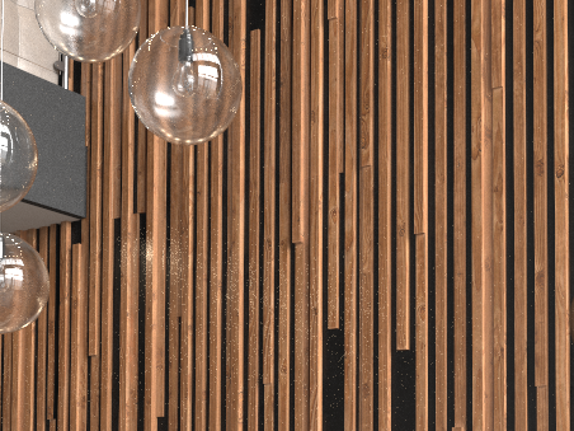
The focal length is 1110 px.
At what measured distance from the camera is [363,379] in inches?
177

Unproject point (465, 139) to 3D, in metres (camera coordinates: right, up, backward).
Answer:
(0.70, 0.29, -4.50)

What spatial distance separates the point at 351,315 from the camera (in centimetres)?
461

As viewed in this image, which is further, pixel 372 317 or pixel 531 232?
pixel 372 317

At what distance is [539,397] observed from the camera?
4045 mm

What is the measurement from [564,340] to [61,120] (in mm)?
2800

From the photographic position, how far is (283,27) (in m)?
5.15

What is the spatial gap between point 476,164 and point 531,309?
0.62 m

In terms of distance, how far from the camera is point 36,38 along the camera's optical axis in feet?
18.8

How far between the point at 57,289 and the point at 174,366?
36.0 inches

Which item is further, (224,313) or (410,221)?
(224,313)

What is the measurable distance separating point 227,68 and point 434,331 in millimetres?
2210

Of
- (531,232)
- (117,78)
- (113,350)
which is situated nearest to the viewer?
(531,232)

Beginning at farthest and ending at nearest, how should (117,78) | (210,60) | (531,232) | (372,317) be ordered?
(117,78) > (372,317) > (531,232) > (210,60)

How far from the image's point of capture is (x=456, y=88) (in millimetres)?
4555

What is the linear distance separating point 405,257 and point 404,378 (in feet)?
1.58

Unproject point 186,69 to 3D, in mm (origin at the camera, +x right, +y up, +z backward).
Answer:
(-201, 283, -2368)

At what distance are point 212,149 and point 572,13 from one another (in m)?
1.72

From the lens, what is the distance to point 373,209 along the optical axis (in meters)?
4.68

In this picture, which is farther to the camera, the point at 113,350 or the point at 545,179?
the point at 113,350

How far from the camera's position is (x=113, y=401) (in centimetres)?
533

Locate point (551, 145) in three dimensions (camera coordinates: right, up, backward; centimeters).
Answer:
(99, 26, -427)

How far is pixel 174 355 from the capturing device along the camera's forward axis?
5.14 meters
